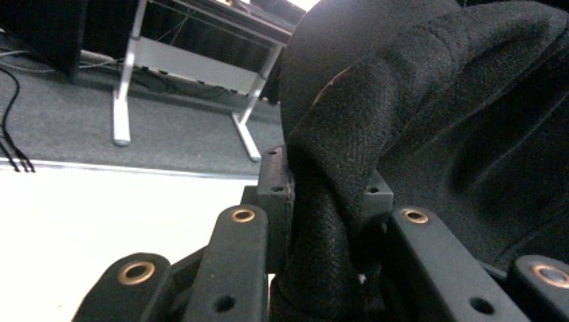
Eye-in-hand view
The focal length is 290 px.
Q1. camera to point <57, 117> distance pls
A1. 1.31 m.

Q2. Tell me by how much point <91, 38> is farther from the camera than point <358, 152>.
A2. 1.58 m.

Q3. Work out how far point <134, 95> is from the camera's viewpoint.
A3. 1.71 m.

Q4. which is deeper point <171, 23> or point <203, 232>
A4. Point <171, 23>.

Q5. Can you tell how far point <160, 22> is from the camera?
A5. 1.63 m.

